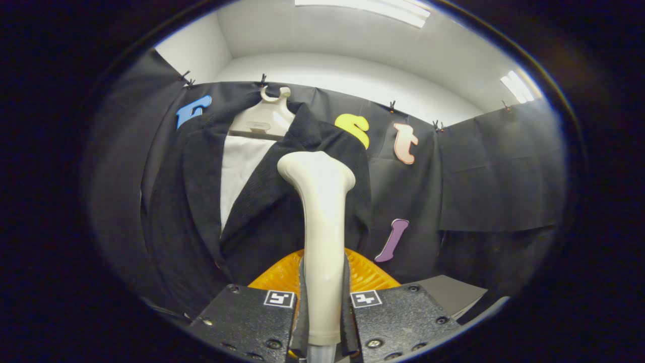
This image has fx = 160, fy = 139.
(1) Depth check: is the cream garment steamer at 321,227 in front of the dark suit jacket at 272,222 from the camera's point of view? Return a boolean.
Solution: true
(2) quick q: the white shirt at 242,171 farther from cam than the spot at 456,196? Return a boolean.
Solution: false
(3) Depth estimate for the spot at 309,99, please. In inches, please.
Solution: 31.9 in
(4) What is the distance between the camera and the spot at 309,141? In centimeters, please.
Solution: 24.1 cm
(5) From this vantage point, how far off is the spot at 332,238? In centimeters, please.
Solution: 11.1 cm
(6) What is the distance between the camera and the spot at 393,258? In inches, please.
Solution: 32.1 in
